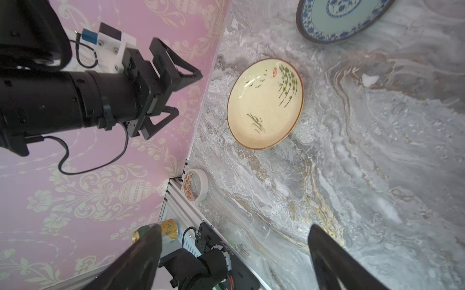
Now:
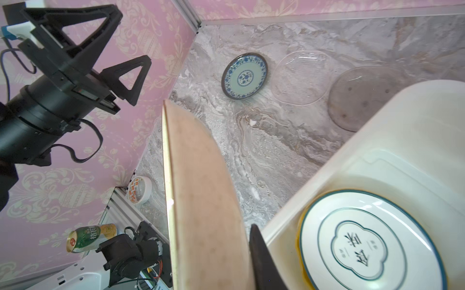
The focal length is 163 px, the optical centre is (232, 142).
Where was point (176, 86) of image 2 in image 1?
[222, 47]
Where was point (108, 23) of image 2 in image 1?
moved
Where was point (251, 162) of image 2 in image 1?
[372, 153]
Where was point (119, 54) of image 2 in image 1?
[148, 13]
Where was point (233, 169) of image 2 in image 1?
[334, 165]
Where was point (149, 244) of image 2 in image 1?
[214, 256]
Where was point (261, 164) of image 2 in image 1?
[399, 158]
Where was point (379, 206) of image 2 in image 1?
out of view
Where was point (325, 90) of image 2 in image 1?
out of view
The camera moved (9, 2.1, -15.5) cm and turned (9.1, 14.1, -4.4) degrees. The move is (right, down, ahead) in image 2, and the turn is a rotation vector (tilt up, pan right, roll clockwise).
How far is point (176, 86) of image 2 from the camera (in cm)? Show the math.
Match in image 1: (222, 47)
Lens distortion: small, but non-square pixels can throw off triangulation
Depth by eye ≈ 64.5 cm
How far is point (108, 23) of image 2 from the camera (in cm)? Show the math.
Match in image 1: it moved, so can't triangulate
Depth by eye ≈ 18.2 cm
